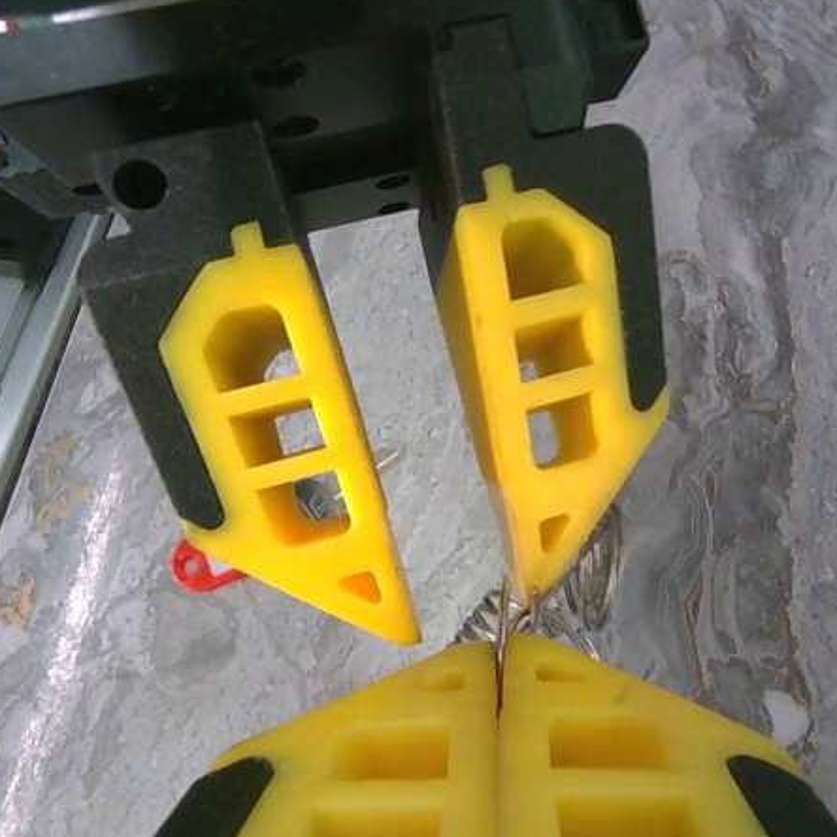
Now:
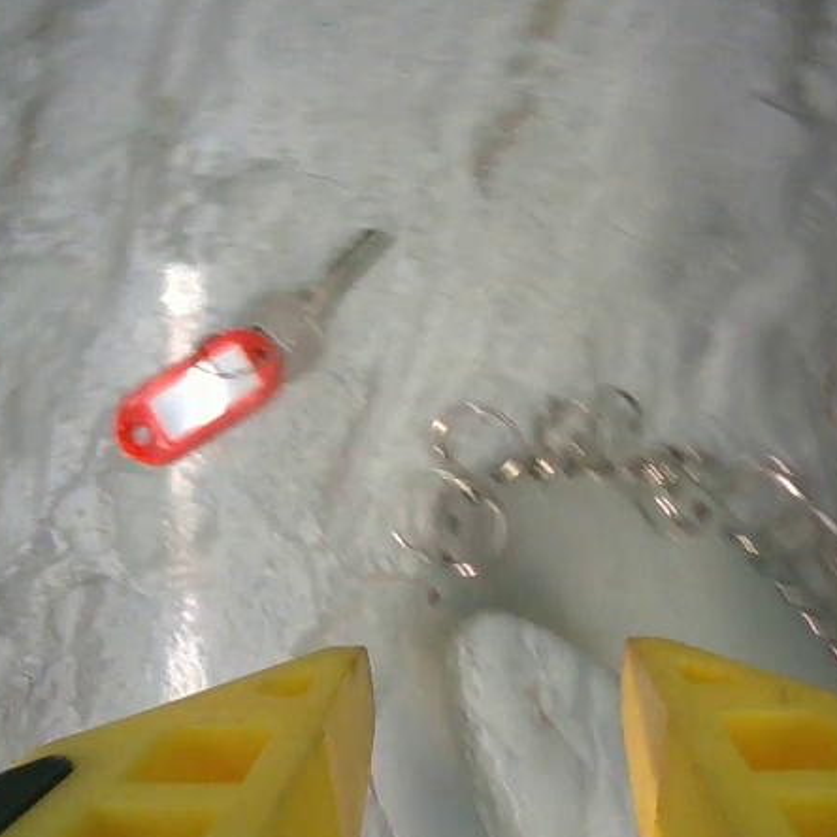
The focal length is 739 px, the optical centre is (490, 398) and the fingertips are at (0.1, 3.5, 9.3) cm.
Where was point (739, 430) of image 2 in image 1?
[631, 634]
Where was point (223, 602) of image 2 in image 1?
[227, 707]
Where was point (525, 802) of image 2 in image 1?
out of view
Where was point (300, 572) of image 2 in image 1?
[293, 691]
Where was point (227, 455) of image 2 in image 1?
[253, 592]
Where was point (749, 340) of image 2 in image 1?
[640, 569]
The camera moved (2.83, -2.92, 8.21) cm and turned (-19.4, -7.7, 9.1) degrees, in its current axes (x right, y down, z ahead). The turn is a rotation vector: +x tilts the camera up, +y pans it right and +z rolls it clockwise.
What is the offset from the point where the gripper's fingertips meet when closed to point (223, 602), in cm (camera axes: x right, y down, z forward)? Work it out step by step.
In image 1: (227, 707)
Lens distortion: small
With the camera's turn undone = (227, 707) rotated by (19.4, 7.7, -9.1) degrees = (378, 461)
Disparity in x = 378 - 223 = 155 px
Pixels from centre = 378 - 490 = -112 px
Depth = (focal length * move right - pixels from centre * move ahead) / disparity = (739 * 2.83 - (-112) * 8.21) / 155 = (2091.37 - (-919.52)) / 155 = 3010.89 / 155 = 19.4 cm
Right of the camera = (x - centre x) * depth / focal length = (223 - 490) * 19.4 / 739 = -7.0 cm
Down from the camera = (y - centre y) * depth / focal length = (602 - 398) * 19.4 / 739 = 5.4 cm
Offset = (right, down, depth) - fingertips = (-7.0, 5.4, 19.4) - (0.1, 3.5, 9.3) = (-7.1, 1.9, 10.1) cm
Is that point where the fingertips would close? no
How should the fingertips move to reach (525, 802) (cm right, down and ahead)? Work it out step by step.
In image 1: out of view, so can't triangulate
Estimated depth: about 18.5 cm
Right of the camera = (x - centre x) * depth / focal length = (525 - 490) * 18.5 / 739 = 0.9 cm
Down from the camera = (y - centre y) * depth / focal length = (802 - 398) * 18.5 / 739 = 10.1 cm
Offset = (right, down, depth) - fingertips = (0.9, 10.1, 18.5) - (0.1, 3.5, 9.3) = (0.8, 6.6, 9.2) cm
Is that point where the fingertips would close? no
